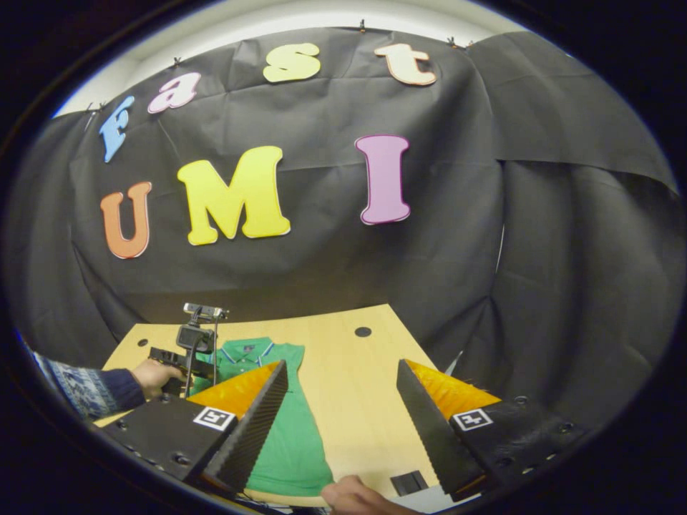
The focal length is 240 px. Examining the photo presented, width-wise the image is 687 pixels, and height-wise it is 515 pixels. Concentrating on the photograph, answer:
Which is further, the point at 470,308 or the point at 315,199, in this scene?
the point at 470,308

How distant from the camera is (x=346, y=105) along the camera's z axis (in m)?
0.583

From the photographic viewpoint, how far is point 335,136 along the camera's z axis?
0.610 m

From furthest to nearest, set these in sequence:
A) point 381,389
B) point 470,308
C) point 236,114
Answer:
point 470,308, point 236,114, point 381,389

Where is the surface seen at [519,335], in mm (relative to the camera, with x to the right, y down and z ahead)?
(635, 311, 595)

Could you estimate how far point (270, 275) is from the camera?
2.309 ft

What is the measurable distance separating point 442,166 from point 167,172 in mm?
926

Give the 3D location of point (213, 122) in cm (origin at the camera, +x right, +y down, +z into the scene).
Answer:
(-41.7, -49.9, 52.3)

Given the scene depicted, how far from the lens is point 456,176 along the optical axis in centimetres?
66.9

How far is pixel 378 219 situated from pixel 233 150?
0.516 m

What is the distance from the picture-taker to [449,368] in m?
0.937

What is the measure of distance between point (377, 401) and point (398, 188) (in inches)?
26.33

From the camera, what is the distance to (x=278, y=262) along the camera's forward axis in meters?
0.693

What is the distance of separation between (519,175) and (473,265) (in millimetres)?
422

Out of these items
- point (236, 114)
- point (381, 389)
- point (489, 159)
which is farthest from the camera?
point (489, 159)

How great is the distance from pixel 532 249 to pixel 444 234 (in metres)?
0.329

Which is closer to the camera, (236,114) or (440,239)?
(236,114)

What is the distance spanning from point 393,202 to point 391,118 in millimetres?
330

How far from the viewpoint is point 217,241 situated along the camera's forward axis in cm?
63.9

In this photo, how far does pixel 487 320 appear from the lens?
2.524 ft

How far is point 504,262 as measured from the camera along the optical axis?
0.696 metres

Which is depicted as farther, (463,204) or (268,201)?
(463,204)

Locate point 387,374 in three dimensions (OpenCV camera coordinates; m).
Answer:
(0.114, 0.340, 0.508)
